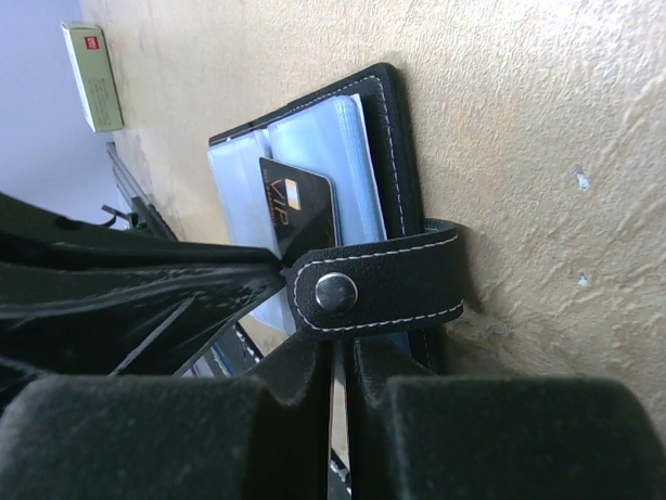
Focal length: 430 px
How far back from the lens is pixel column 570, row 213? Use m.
0.08 m
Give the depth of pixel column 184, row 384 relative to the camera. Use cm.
3 cm
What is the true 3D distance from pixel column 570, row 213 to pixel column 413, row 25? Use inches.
2 in
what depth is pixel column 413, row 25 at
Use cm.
10 cm
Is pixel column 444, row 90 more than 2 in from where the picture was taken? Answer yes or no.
Yes
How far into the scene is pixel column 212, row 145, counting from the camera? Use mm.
231 mm
